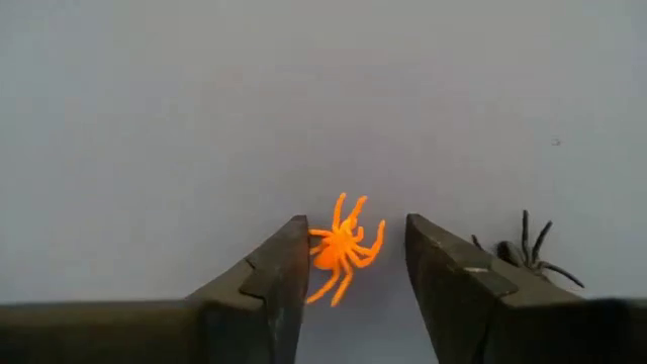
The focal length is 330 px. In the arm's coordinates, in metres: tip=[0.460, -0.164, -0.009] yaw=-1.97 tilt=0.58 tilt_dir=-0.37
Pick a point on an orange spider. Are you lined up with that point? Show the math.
Orange spider: pixel (345, 244)
Going straight down, the gripper lands at: (354, 237)
Offset right in the picture: about -0.003 m
Offset up in the picture: about -0.002 m
Picture right, in the arm's axes = (cos(yaw), sin(yaw)) = (cos(-1.97), sin(-1.97)) = (-0.389, -0.921)
Picture up, in the arm's axes = (-sin(yaw), cos(yaw)) = (0.921, -0.389)
Move = offset right * picture right + offset up * picture up = -0.003 * (-0.389, -0.921) + (-0.002) * (0.921, -0.389) = (-0.001, 0.004) m
Target = tip + move = (0.460, -0.164) + (-0.001, 0.004) = (0.459, -0.160) m
Distance to move = sqrt((-0.001)^2 + 0.004^2) = 0.004 m
Lined up (within 0.02 m)? 0.004 < 0.02, so yes
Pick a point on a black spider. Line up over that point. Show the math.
Black spider: pixel (526, 252)
Going straight down, the gripper lands at: (354, 237)
Offset right in the picture: about 0.052 m
Offset up in the picture: about -0.005 m
Picture right, in the arm's axes = (cos(yaw), sin(yaw)) = (cos(-1.97), sin(-1.97)) = (-0.389, -0.921)
Picture up, in the arm's axes = (-sin(yaw), cos(yaw)) = (0.921, -0.389)
Move = offset right * picture right + offset up * picture up = 0.052 * (-0.389, -0.921) + (-0.005) * (0.921, -0.389) = (-0.025, -0.046) m
Target = tip + move = (0.460, -0.164) + (-0.025, -0.046) = (0.435, -0.210) m
Distance to move = sqrt((-0.025)^2 + (-0.046)^2) = 0.052 m
Lined up before moving (within 0.02 m)? 0.052 >= 0.02, so no
